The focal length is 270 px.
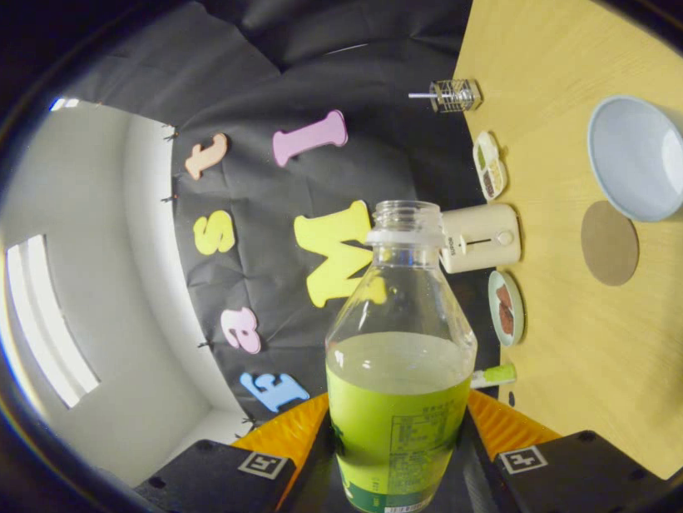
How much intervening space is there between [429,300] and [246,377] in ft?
4.66

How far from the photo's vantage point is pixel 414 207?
9.9 centimetres

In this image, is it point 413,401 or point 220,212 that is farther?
point 220,212

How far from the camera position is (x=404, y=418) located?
3.07 inches

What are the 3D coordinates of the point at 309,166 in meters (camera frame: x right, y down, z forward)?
(-0.119, -0.344, 0.855)

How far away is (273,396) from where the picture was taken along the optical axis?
117.1cm

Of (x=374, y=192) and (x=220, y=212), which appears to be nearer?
(x=374, y=192)

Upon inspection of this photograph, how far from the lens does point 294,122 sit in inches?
32.92

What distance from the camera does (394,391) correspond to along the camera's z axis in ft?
0.26

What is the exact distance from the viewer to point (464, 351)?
87 millimetres

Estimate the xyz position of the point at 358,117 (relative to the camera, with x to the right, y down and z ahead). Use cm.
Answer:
(3.3, -51.4, 75.1)

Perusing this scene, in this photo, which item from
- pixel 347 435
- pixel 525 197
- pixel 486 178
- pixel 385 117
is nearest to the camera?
pixel 347 435

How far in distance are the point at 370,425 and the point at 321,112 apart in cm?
96.2

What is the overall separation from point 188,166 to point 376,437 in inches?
55.07

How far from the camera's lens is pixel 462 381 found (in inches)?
3.26

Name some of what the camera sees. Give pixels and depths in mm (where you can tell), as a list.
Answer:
- round coaster (610, 243): 189 mm
- cup (640, 160)
- wire utensil holder (454, 95)
- cream toaster (480, 237): 452 mm
- uncapped bottle (400, 363): 84 mm
- wooden counter (648, 346)

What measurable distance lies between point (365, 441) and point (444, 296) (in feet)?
0.25

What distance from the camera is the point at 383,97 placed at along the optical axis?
2.319 ft
